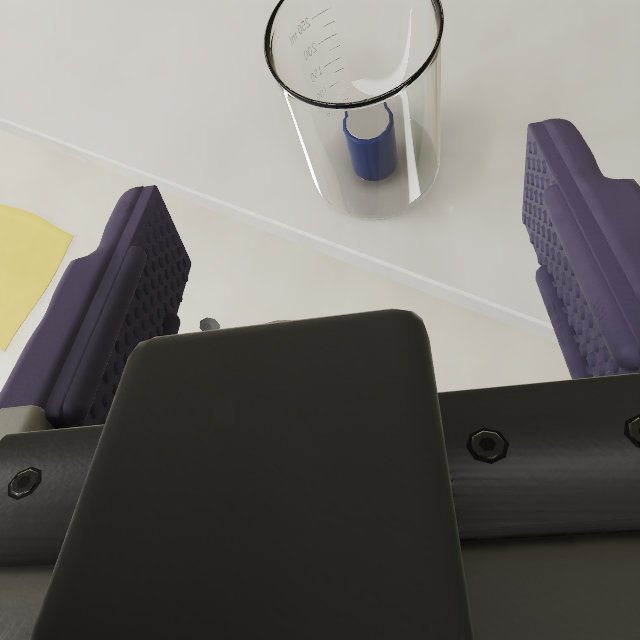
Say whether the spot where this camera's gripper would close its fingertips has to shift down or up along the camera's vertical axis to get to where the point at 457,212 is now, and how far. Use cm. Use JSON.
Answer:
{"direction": "up", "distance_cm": 2.3}

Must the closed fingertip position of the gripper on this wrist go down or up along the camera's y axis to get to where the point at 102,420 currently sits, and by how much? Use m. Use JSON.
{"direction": "down", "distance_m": 0.052}

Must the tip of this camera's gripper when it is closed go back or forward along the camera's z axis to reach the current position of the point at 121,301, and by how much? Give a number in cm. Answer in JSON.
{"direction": "back", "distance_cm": 3.4}

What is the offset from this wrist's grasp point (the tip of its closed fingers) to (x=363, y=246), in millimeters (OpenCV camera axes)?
(17, -6, 143)

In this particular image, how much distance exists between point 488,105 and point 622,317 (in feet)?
0.821

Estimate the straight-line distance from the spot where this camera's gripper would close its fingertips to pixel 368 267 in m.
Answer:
0.155

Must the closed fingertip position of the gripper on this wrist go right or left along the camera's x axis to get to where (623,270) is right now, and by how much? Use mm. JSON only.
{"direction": "right", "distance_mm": 46}

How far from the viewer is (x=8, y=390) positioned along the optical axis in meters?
0.105

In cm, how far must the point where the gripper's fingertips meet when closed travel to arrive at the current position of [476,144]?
17.8

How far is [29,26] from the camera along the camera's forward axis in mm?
396

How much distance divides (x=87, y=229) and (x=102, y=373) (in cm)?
83.7

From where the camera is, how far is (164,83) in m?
0.357

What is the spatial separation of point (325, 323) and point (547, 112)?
0.293 metres

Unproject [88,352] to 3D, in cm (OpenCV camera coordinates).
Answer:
(-4.5, 0.6, 11.0)

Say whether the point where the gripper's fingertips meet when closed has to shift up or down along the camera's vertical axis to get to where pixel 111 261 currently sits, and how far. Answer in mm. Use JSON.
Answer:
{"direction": "down", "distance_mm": 19}

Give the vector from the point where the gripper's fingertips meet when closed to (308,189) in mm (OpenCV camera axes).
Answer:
(-12, -39, 160)

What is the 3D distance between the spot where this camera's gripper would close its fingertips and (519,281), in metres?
0.152

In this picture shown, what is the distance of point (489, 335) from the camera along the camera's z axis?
706 millimetres

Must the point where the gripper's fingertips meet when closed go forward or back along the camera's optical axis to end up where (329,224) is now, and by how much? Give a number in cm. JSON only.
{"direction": "forward", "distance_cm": 15.1}

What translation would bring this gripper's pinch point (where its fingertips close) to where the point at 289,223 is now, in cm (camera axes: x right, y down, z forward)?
(-2.2, -2.0, 15.5)
